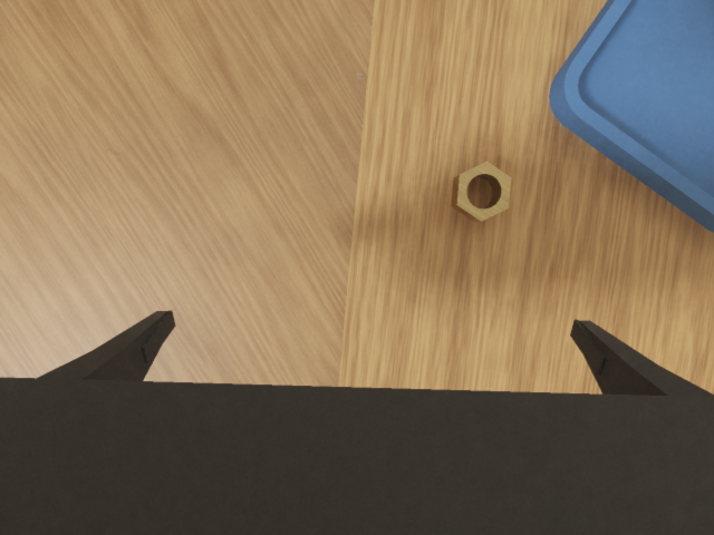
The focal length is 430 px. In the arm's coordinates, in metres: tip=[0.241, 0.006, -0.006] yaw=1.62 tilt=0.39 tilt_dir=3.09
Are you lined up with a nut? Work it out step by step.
Nut: at (497, 186)
Where the gripper would land: (364, 290)
Gap right in the picture ≈ 0.049 m
Gap up in the picture ≈ 0.042 m
Picture right, in the arm's axes = (cos(yaw), sin(yaw)) = (cos(1.62), sin(1.62)) = (-0.049, 0.999)
Picture up, in the arm's axes = (-sin(yaw), cos(yaw)) = (-0.999, -0.049)
Move = gap right * picture right + gap up * picture up = 0.049 * (-0.049, 0.999) + 0.042 * (-0.999, -0.049) = (-0.044, 0.047) m
Target = tip + move = (0.241, 0.006) + (-0.044, 0.047) = (0.197, 0.053) m
Length of the move = sqrt((-0.044)^2 + 0.047^2) = 0.064 m
Lined up (within 0.02 m)? 0.064 >= 0.02, so no
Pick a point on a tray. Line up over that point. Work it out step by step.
Tray: at (647, 96)
Where the gripper would land: (364, 290)
Gap right in the picture ≈ 0.106 m
Gap up in the picture ≈ 0.077 m
Picture right, in the arm's axes = (cos(yaw), sin(yaw)) = (cos(1.62), sin(1.62)) = (-0.049, 0.999)
Picture up, in the arm's axes = (-sin(yaw), cos(yaw)) = (-0.999, -0.049)
Move = gap right * picture right + gap up * picture up = 0.106 * (-0.049, 0.999) + 0.077 * (-0.999, -0.049) = (-0.082, 0.102) m
Target = tip + move = (0.241, 0.006) + (-0.082, 0.102) = (0.159, 0.108) m
Length of the move = sqrt((-0.082)^2 + 0.102^2) = 0.131 m
Lined up already (within 0.02 m)? 0.131 >= 0.02, so no
